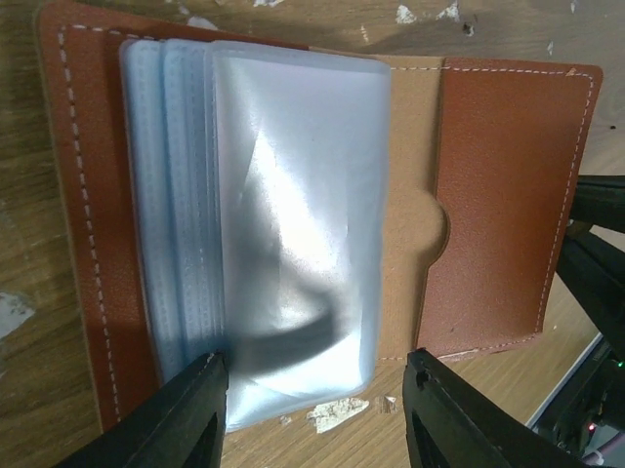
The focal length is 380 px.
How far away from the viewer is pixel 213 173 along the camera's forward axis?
8.0cm

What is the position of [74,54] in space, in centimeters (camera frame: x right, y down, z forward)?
(-4.2, -3.3, 6.8)

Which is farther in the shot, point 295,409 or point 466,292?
point 466,292

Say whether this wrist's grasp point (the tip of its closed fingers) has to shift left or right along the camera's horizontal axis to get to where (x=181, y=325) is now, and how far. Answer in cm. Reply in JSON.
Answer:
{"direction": "left", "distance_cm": 3.1}

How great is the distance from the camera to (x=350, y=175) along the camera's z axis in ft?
0.318

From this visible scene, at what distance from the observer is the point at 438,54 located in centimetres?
13.1

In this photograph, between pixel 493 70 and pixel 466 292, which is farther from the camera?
pixel 466 292

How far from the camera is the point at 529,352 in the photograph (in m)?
0.240

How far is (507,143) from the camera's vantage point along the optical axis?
119mm

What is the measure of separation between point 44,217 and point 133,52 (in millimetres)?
36

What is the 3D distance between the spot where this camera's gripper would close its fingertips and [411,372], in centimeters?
2.4

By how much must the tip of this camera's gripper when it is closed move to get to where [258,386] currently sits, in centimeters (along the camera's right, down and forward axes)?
(-1.4, 0.5, 0.4)

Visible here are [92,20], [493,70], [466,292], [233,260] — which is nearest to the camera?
[92,20]

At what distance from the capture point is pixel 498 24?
14.9 cm

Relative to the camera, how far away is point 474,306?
0.446 feet

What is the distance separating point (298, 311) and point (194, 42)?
65 millimetres

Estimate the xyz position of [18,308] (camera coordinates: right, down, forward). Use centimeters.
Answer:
(-5.7, 1.4, 7.4)

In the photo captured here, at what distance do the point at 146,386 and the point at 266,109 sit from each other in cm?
6.9

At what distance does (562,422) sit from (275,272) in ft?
1.016

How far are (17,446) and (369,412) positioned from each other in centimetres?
11.4

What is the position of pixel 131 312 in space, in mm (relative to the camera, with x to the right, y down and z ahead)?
(-39, 16, 84)

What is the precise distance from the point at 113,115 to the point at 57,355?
5.1cm

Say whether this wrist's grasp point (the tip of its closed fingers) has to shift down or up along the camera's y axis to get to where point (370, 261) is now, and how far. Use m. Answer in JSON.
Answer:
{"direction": "up", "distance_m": 0.027}

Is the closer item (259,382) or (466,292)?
(259,382)

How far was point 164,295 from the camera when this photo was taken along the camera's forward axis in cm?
8.4

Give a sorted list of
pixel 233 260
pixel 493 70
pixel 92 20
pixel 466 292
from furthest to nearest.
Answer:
1. pixel 466 292
2. pixel 493 70
3. pixel 233 260
4. pixel 92 20

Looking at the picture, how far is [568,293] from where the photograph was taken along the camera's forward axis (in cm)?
26.1
